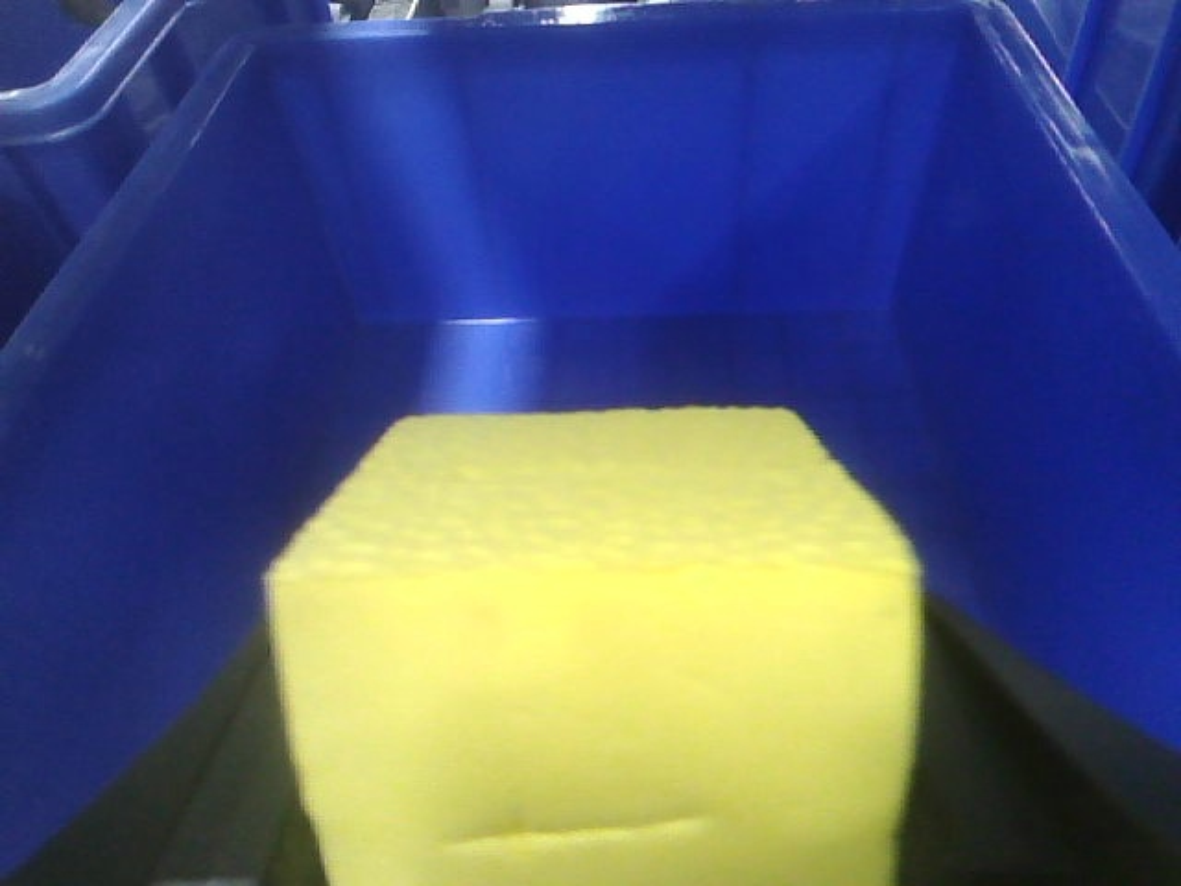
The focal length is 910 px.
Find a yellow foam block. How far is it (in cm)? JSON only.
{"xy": [595, 626], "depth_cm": 7.6}
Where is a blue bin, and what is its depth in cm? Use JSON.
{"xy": [609, 203], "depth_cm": 48.4}
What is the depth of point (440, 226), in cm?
49.3
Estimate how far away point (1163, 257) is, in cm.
28.0
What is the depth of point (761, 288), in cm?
51.6
